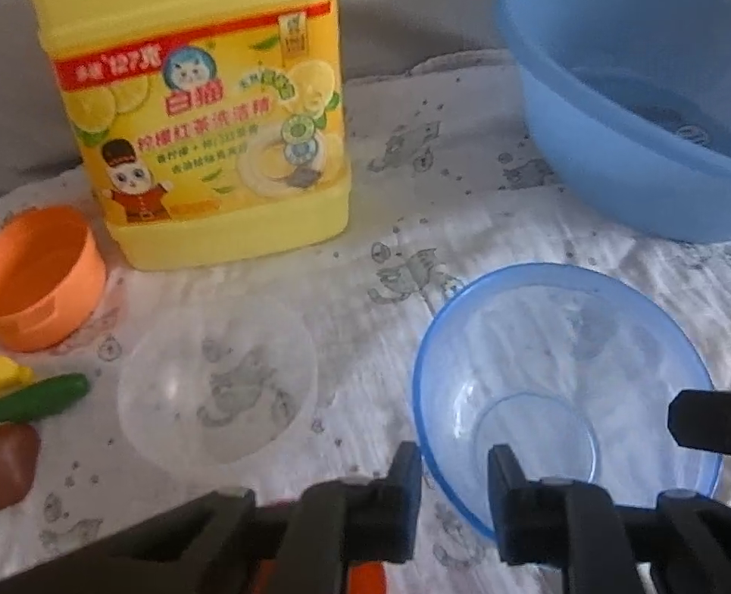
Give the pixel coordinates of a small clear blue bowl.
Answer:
[560,380]

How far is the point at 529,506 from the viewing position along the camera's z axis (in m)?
0.094

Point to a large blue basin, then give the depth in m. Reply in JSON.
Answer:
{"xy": [674, 100], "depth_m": 0.408}

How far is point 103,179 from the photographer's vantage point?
274mm

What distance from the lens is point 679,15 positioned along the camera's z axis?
367 millimetres

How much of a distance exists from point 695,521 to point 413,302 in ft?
0.722

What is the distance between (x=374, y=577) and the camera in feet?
0.586

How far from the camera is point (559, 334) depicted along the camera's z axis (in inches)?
6.70

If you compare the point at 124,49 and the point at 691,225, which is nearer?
the point at 124,49

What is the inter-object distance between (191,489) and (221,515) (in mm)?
165

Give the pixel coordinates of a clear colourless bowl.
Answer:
(220, 376)

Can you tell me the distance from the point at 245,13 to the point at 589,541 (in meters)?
0.235

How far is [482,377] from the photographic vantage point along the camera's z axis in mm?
165

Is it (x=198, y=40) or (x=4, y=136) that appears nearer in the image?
(x=198, y=40)

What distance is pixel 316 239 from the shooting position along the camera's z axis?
32.5 centimetres

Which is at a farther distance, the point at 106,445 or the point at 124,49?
the point at 106,445

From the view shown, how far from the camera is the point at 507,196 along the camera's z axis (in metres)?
0.340

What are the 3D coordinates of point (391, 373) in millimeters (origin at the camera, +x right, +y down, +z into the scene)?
(12, 36, 265)

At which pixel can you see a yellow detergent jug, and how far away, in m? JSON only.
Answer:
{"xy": [197, 70], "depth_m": 0.236}

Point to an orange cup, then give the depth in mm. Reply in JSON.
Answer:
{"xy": [34, 282], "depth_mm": 317}

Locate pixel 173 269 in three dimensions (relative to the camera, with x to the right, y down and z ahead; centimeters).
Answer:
(-11.4, -1.7, 32.2)

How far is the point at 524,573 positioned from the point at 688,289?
0.638ft

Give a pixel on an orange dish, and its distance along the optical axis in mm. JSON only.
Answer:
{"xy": [367, 585], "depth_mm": 180}
